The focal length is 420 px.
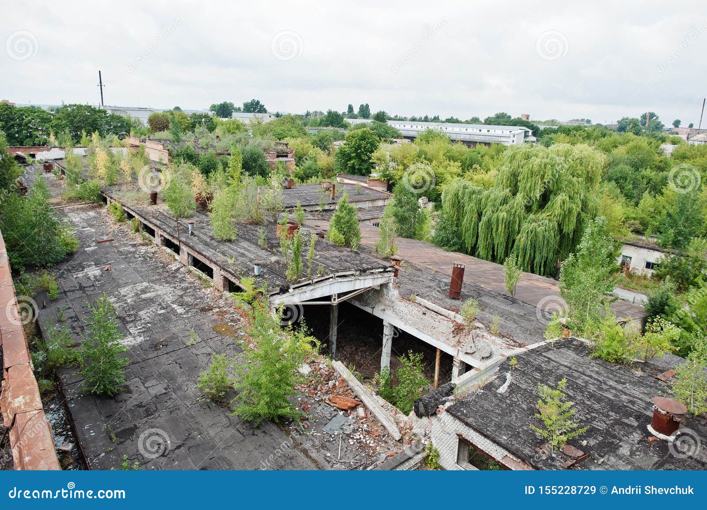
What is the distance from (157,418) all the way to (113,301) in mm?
5549

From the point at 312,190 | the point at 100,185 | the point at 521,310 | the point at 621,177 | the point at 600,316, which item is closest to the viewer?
the point at 600,316

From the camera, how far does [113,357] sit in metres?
7.84

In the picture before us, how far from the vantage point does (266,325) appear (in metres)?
7.20

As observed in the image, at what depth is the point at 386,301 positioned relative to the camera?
13.5 meters

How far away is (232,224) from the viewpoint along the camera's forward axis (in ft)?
47.1

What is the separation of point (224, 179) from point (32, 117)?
126 ft

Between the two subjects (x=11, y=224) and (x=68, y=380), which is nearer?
(x=68, y=380)

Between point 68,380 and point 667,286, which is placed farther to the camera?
point 667,286

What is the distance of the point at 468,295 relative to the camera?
44.1 ft

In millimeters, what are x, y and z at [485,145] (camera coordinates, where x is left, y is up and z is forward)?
(-18532, 15396, 58812)

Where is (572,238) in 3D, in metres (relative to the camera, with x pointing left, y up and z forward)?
(-9.21, 0.69, 17.61)

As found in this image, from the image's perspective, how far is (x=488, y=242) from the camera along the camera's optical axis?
19266 millimetres

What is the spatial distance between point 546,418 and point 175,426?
6.08 metres

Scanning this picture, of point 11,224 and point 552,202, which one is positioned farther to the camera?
point 552,202

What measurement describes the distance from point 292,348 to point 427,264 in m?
10.4

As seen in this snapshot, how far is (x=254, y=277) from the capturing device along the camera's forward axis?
11.2 metres

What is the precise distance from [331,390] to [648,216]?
94.3 feet

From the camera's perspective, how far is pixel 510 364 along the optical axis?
8641 mm

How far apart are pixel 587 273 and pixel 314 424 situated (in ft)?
23.1

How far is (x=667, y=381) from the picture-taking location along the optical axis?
7984 millimetres

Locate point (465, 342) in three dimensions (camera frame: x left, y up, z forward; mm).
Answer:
(-2957, -2312, 11008)

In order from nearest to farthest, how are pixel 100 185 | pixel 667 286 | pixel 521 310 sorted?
pixel 521 310
pixel 667 286
pixel 100 185
